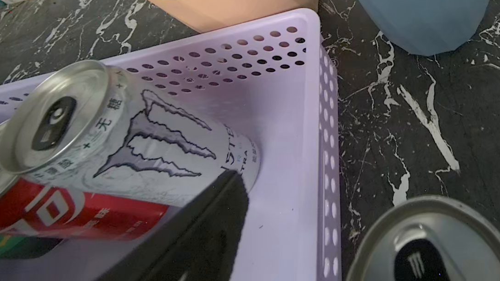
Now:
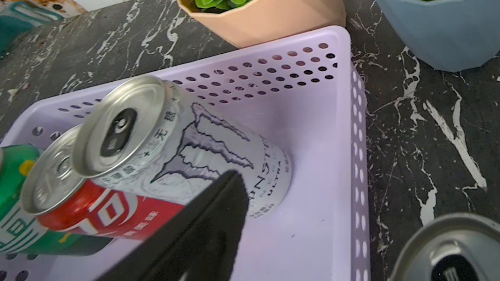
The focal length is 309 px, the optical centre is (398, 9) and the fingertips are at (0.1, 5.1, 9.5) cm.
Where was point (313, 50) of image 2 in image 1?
[281, 34]
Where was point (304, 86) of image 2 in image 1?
[273, 72]
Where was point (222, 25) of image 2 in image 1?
[180, 8]
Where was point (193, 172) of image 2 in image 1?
[144, 164]
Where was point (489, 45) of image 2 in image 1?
[463, 27]
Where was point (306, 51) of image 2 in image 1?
[274, 35]
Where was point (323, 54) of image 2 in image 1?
[292, 38]
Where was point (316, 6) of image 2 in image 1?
out of view
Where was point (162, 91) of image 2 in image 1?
[105, 77]
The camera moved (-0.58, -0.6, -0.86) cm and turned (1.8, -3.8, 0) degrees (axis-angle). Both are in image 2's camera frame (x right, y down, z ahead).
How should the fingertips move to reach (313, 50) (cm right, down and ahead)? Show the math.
Match in image 1: (281, 34)
Lens distortion: small
Corrected for the turn = (281, 34) rotated by (-1.8, 3.8, 0) degrees = (304, 43)
Parallax in x = 304 - 313 = -9 px, too small to triangulate
Depth ≈ 27.6 cm
Right of the camera ≈ -7.6 cm
Down from the camera ≈ 3.4 cm
From the fingertips = (right, down, depth) - fingertips = (-7.6, 3.4, 27.6) - (0.1, 5.1, 9.5) = (-7.7, -1.7, 18.1) cm
Between the fingers? no
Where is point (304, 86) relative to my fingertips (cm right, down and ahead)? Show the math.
Match in image 1: (273, 72)
Lens distortion: small
Corrected for the turn = (273, 72) rotated by (-1.8, 3.8, 0) degrees = (296, 81)
Parallax in x = 296 - 304 = -8 px, too small to triangulate
Depth ≈ 31.8 cm
Right of the camera ≈ -9.6 cm
Down from the camera ≈ 7.3 cm
From the fingertips = (right, down, depth) - fingertips = (-9.6, 7.3, 31.8) - (0.1, 5.1, 9.5) = (-9.7, 2.2, 22.3) cm
Between the fingers? no
